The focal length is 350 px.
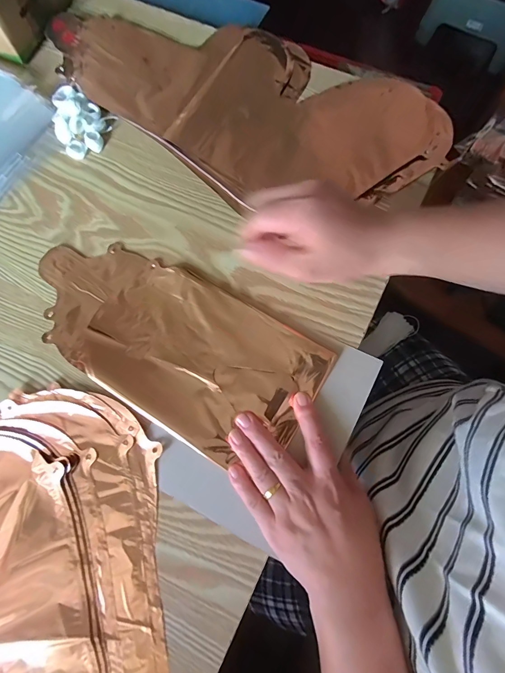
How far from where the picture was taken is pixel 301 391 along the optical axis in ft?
1.05

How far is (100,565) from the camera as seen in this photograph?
293 mm

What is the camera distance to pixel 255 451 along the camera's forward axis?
0.989ft

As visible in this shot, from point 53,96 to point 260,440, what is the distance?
1.511ft

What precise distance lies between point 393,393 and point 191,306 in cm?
31.8

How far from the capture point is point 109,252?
368 mm

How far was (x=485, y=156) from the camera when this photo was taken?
0.65m

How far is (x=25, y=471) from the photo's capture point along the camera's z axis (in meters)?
0.31

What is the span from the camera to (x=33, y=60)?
44.9 cm

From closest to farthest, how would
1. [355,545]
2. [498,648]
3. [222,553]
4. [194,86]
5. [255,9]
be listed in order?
[498,648], [355,545], [222,553], [194,86], [255,9]

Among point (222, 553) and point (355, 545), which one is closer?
point (355, 545)

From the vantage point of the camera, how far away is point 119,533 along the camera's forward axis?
0.984 ft

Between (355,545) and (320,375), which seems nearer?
(355,545)

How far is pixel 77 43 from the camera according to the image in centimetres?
43.4

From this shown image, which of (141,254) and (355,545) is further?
(141,254)

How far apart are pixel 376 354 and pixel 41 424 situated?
0.44m

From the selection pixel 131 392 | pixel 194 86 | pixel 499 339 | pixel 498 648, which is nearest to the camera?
pixel 498 648

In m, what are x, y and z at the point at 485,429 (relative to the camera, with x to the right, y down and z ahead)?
(0.175, 0.070, 0.262)

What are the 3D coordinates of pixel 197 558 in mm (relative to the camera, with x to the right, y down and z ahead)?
(-46, 185, 293)

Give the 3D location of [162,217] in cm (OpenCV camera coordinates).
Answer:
(-9.7, -12.9, 37.9)

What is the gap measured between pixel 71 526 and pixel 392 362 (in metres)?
0.44

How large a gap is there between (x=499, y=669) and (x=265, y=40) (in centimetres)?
60.6

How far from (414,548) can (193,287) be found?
0.955 feet
